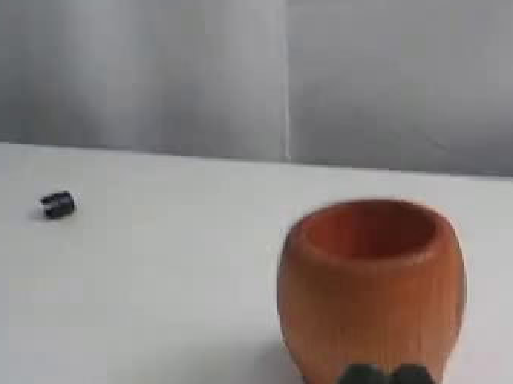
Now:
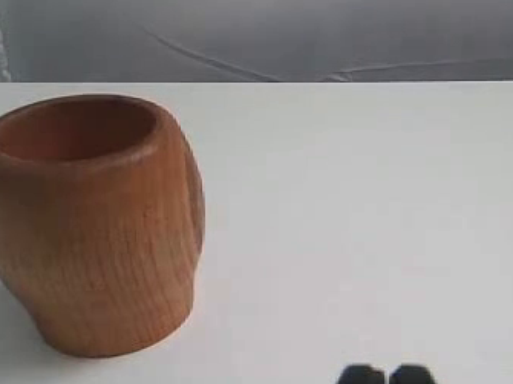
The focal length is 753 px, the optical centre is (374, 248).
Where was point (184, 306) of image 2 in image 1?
out of view
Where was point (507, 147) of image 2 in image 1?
out of view
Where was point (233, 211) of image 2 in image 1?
[481, 306]
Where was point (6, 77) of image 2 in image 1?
[287, 157]
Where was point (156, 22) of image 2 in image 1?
[421, 117]
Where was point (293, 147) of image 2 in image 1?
out of view
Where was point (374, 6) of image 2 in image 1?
out of view
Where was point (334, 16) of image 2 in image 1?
out of view
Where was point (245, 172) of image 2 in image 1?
[494, 268]
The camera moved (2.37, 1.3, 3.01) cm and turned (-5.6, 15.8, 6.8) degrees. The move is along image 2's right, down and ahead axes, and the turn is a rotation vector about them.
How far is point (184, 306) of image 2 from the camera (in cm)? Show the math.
In image 1: out of view, so can't triangulate
Depth by eye: about 40.1 cm
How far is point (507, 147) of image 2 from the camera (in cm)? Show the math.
In image 1: out of view, so can't triangulate
Depth by eye: about 58.6 cm
